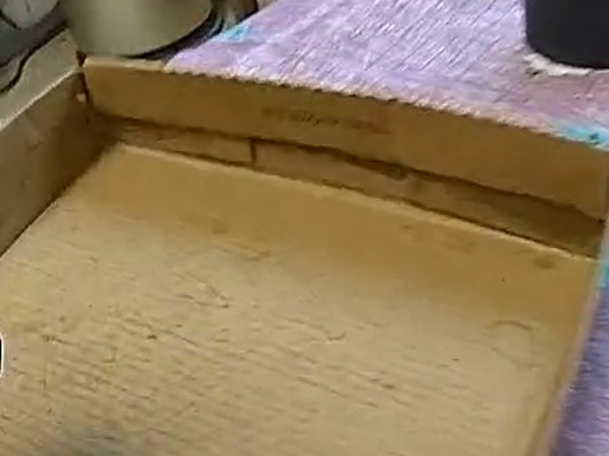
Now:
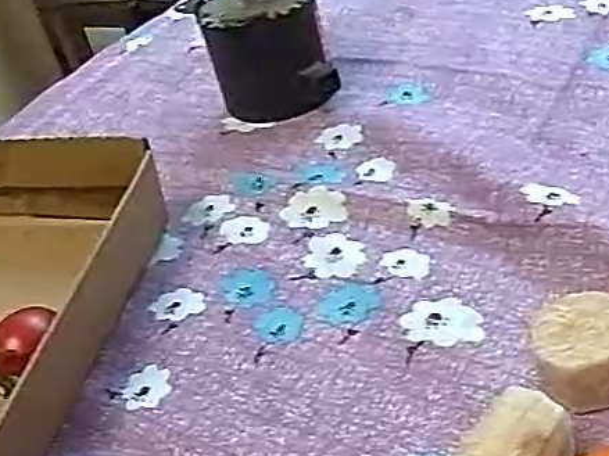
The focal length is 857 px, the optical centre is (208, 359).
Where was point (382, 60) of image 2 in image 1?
out of view
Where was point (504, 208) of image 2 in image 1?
out of view
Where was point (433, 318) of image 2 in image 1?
out of view
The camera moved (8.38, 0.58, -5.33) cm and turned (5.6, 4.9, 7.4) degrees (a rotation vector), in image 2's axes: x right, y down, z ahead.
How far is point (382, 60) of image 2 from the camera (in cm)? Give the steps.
In image 1: out of view, so can't triangulate
Depth by eye ≈ 41.1 cm
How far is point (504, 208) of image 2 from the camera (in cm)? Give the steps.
In image 1: out of view, so can't triangulate
Depth by eye ≈ 29.4 cm
